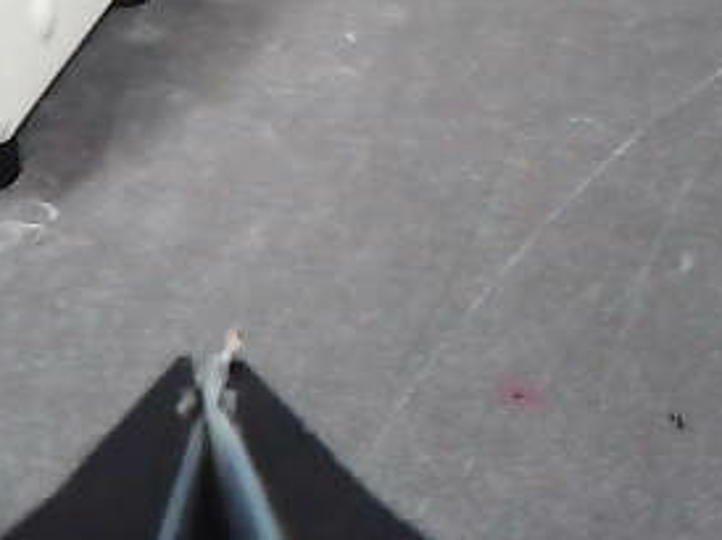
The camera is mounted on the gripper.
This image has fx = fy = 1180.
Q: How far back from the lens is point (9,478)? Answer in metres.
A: 0.286 m
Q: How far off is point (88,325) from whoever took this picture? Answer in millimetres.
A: 330 mm
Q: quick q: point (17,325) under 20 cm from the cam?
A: no
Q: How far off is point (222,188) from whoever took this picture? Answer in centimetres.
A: 38.4 cm
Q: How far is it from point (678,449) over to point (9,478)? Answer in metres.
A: 0.159 m
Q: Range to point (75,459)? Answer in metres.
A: 0.291 m
